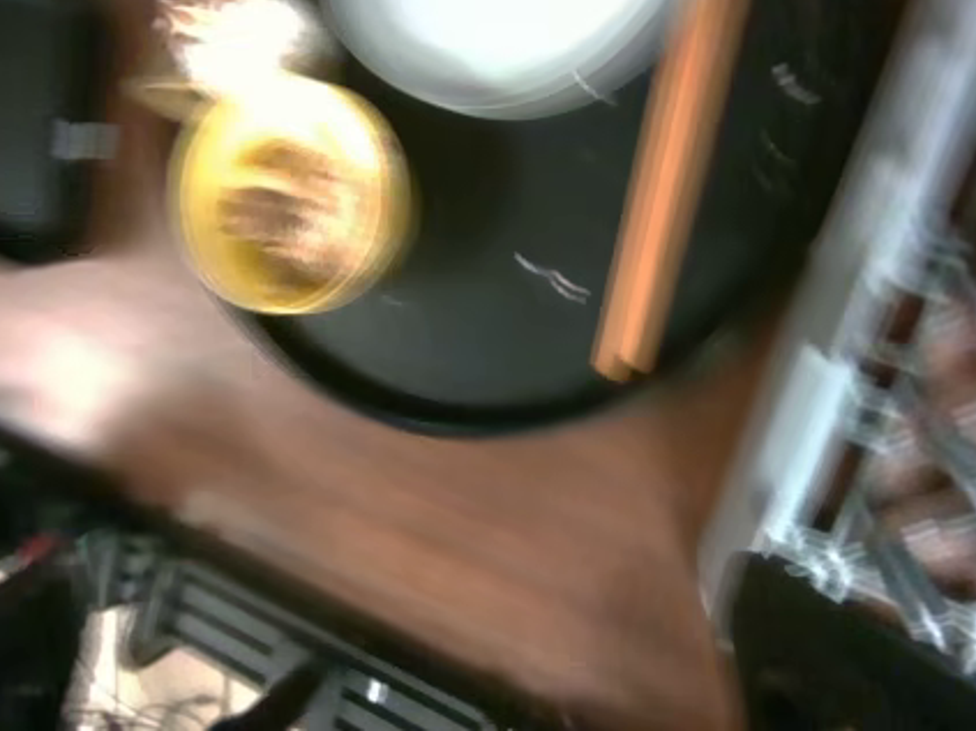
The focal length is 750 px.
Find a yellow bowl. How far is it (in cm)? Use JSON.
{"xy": [305, 111], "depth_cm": 39.4}
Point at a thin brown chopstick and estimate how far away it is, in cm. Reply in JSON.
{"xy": [686, 100], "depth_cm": 34.4}
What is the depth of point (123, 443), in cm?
49.9
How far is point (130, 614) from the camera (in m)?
0.477
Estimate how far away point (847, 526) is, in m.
0.325
